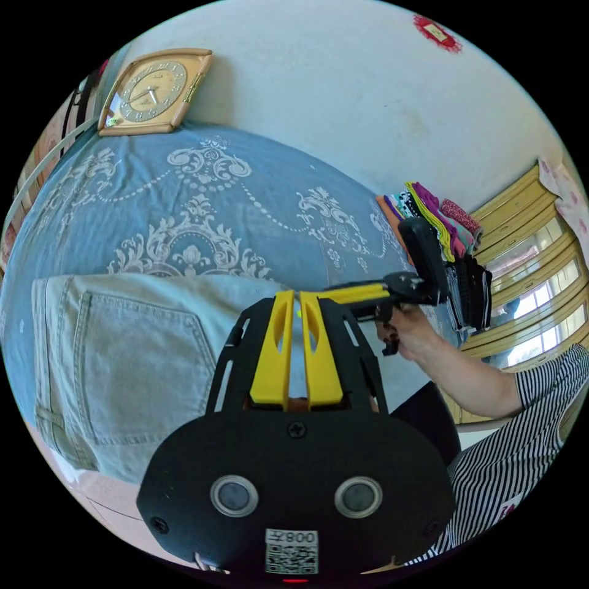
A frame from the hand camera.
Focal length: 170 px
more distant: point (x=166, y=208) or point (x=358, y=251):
point (x=358, y=251)
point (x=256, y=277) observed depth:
22.2 inches
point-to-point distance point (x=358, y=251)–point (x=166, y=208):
37.0 inches
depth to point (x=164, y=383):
11.9 inches
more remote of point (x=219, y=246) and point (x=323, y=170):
point (x=323, y=170)
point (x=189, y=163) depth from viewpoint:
22.5 inches
